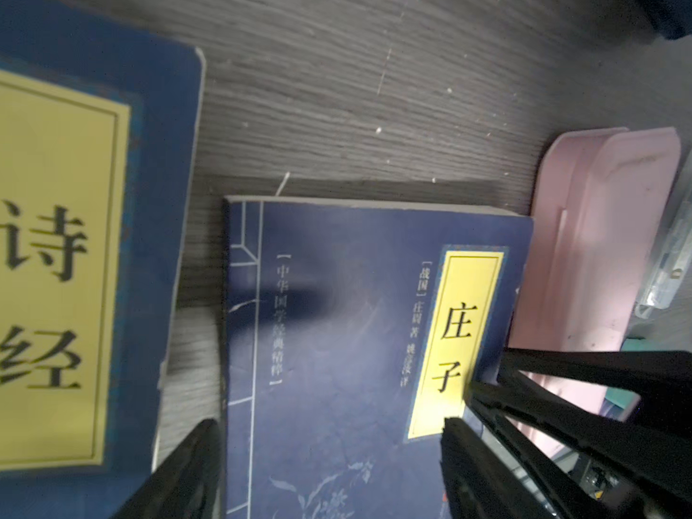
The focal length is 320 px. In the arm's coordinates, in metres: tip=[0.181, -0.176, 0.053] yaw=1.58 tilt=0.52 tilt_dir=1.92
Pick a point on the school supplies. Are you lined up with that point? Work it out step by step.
School supplies: pixel (685, 216)
Where the gripper would land: (293, 391)
Gap right in the picture ≈ 0.337 m
Gap up in the picture ≈ 0.031 m
Picture right, in the arm's axes = (cos(yaw), sin(yaw)) = (cos(1.58), sin(1.58)) = (-0.009, 1.000)
Picture up, in the arm's axes = (-sin(yaw), cos(yaw)) = (-1.000, -0.009)
Move = gap right × picture right + gap up × picture up = 0.337 × (-0.009, 1.000) + 0.031 × (-1.000, -0.009) = (-0.034, 0.337) m
New position = tip + move = (0.181, -0.176) + (-0.034, 0.337) = (0.147, 0.161) m
Length of the move = √((-0.034)² + 0.337²) = 0.339 m
Lined up (within 0.02 m)? 0.339 ≥ 0.02, so no
